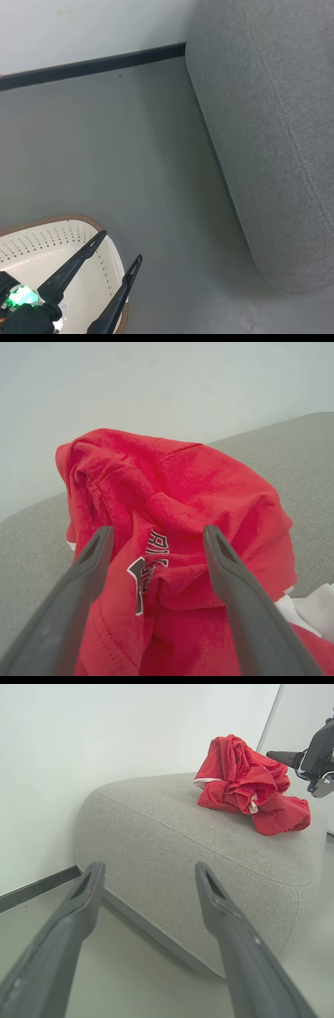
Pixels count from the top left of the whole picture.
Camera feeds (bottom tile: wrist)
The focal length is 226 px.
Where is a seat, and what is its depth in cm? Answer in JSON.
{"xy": [174, 837], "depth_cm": 43.9}
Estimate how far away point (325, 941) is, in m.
0.728
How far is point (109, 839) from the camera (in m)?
0.518
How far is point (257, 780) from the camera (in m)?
0.419
